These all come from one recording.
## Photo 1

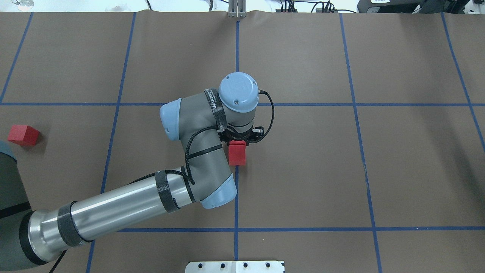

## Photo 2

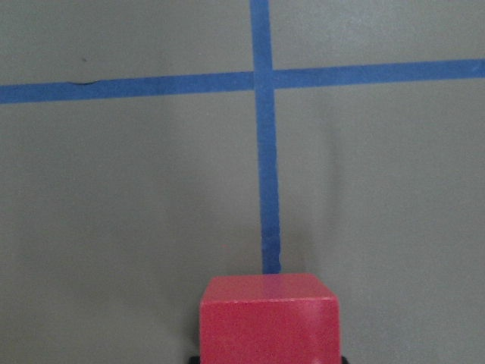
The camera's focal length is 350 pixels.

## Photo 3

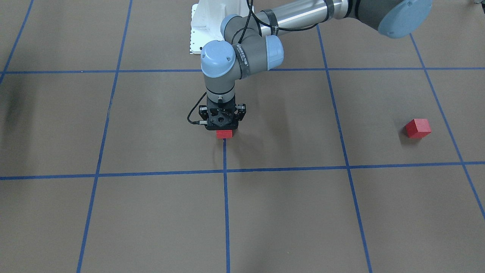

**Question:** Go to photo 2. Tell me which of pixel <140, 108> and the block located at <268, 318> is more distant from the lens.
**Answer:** pixel <140, 108>

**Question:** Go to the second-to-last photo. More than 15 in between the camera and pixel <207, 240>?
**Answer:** nope

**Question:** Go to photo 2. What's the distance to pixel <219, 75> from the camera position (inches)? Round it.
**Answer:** around 7 in

